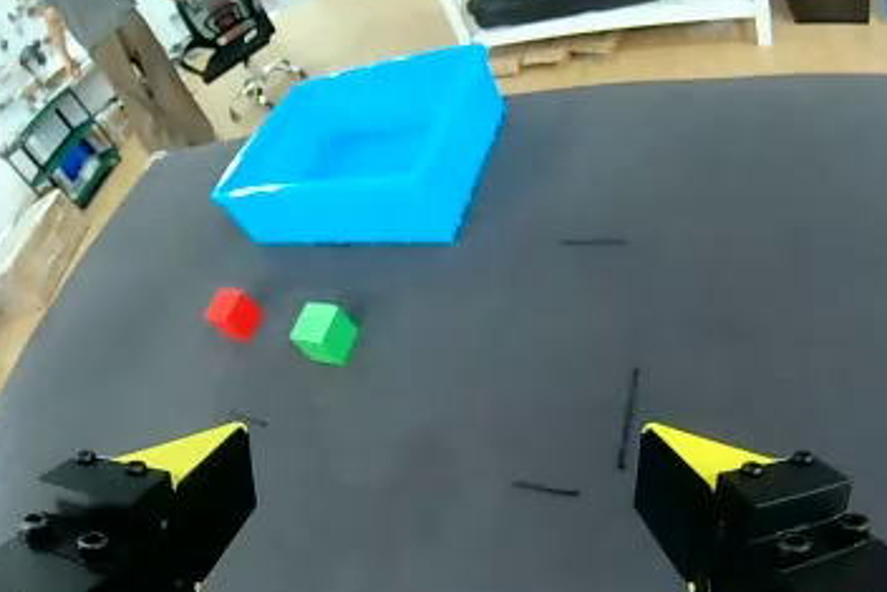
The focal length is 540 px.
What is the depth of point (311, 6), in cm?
366.5
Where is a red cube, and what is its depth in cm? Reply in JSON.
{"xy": [235, 316], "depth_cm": 40.4}
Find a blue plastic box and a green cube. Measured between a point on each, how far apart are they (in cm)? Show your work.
Blue plastic box: at (371, 154), depth: about 51.4 cm
Green cube: at (326, 331), depth: about 34.5 cm
Gap across the image: about 14.7 cm
Depth gap = 51.4 - 34.5 = 16.9 cm
Total distance = sqrt(gap across the image^2 + depth gap^2) = sqrt(14.7^2 + 16.9^2) = 22.4 cm
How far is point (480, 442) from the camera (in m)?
0.284
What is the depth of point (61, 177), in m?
3.043
